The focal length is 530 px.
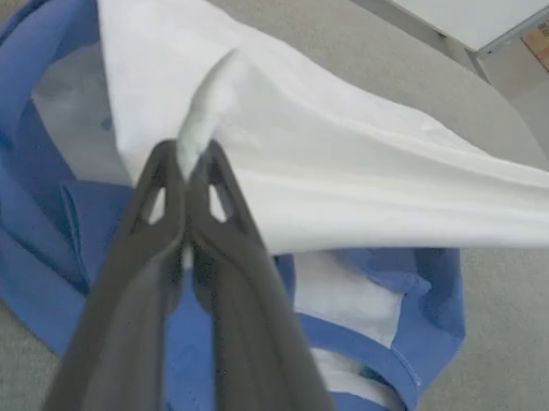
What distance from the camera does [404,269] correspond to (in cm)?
36.1

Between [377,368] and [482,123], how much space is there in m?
0.442

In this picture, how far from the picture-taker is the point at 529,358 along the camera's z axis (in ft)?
1.591

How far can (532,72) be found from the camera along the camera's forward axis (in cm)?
235.5

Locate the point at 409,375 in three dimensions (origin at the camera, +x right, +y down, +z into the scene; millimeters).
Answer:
(70, 90, 321)

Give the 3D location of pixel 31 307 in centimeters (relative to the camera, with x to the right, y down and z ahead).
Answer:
(-9.1, 4.0, 19.4)

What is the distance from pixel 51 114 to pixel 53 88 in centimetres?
1.2

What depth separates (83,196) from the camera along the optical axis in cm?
20.9

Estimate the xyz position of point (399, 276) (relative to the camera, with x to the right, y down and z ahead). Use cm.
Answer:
(7.4, 4.1, 35.6)

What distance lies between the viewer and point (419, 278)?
0.363 metres

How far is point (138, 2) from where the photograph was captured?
195mm

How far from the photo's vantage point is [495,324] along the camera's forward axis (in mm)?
465

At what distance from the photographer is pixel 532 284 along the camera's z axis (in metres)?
0.549

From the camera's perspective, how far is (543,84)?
2.380m

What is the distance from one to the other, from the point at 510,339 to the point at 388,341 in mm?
179

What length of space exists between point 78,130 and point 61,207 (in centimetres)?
3.9

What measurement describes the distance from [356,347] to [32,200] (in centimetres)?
18.7

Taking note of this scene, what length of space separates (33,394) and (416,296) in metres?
0.245

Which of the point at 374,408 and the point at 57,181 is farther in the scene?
the point at 374,408
